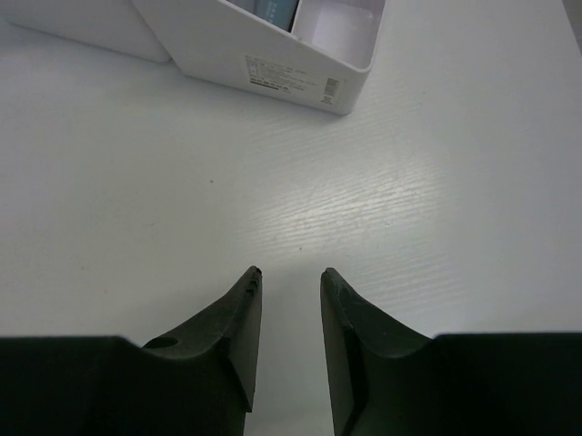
### Less than 50cm from the camera: is that where the surface at (545, 291) is? Answer yes or no.
Yes

### Estimate the real-world distance between the surface at (125, 175) and the surface at (285, 183). [centimetres] Just the number.
12.4

### How far does the surface at (139, 286) lie from the point of view of this shot? [centimetres] Just the number.
26.7

### Where along the depth axis is the surface at (312, 34), counting from the camera? [centimetres] Just the number.
28.1

